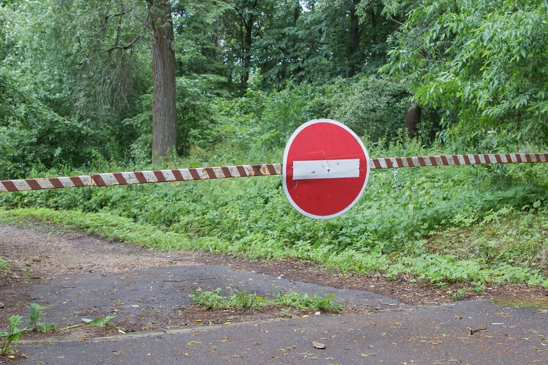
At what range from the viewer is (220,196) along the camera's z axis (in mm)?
14908

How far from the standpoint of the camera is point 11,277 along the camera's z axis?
27.8 feet

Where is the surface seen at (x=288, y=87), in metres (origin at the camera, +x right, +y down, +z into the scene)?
(0.64, -4.31, 27.87)

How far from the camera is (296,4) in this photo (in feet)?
107

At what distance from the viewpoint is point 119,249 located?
12601 millimetres

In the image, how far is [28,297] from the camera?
23.4 ft

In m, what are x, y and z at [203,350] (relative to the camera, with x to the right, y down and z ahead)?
(-0.49, 1.16, 4.31)

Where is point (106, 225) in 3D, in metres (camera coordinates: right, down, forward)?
(-4.06, 1.04, 15.06)

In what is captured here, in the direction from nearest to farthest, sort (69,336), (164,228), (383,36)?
(69,336), (164,228), (383,36)

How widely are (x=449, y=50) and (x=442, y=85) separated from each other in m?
1.25

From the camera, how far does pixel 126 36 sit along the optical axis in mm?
19489

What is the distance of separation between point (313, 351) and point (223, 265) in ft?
17.4

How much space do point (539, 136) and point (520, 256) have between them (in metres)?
2.28

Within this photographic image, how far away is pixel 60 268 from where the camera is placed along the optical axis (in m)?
9.78

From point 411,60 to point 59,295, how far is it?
783cm

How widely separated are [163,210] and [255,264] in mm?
6377

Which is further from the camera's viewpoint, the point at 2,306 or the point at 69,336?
the point at 2,306

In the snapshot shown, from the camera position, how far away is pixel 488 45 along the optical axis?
9071mm

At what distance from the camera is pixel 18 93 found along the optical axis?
11.0 meters

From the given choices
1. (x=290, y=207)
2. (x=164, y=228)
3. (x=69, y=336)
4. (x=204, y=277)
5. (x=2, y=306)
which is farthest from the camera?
(x=164, y=228)

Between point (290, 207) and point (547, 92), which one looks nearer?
point (547, 92)

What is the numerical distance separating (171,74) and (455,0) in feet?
33.8
